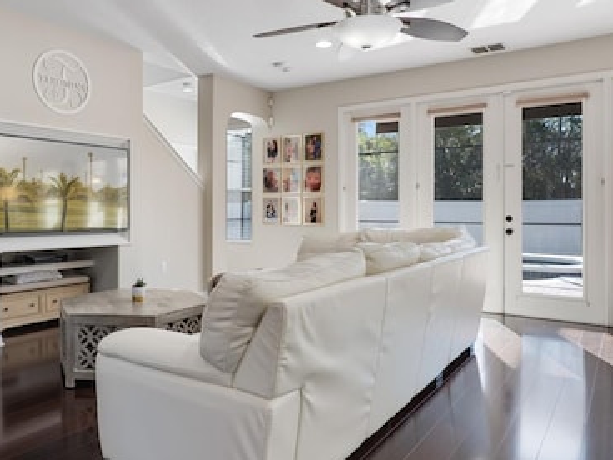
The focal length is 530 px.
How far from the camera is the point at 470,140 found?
5.88m

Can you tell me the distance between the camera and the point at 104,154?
4807 millimetres

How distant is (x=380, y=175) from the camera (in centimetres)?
645

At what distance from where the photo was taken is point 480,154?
5834 millimetres

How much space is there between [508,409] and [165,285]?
12.1 ft

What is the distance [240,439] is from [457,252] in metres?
2.27

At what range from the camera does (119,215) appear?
5.02 m

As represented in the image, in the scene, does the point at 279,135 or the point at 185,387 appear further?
the point at 279,135

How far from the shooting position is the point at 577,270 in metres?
5.48

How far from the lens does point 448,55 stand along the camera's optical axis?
223 inches

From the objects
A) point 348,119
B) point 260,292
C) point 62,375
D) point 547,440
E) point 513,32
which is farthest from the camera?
point 348,119

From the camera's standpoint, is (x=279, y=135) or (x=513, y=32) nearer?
(x=513, y=32)

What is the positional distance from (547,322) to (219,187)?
11.9 feet

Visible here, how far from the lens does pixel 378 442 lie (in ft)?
8.63

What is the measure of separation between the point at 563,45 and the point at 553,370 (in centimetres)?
322

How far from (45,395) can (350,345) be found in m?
1.97

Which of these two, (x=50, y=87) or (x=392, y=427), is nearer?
(x=392, y=427)

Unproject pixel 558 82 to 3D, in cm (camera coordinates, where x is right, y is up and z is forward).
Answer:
(237, 142, 540)

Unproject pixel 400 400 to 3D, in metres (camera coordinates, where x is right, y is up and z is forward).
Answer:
(0.46, -0.87, 2.84)

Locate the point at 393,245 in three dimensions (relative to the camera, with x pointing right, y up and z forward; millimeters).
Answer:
(432, -77, 2810)

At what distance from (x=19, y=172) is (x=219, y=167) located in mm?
2471

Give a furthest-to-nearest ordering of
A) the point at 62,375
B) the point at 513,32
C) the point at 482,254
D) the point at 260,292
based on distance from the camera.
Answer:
1. the point at 513,32
2. the point at 482,254
3. the point at 62,375
4. the point at 260,292

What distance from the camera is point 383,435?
2708 millimetres
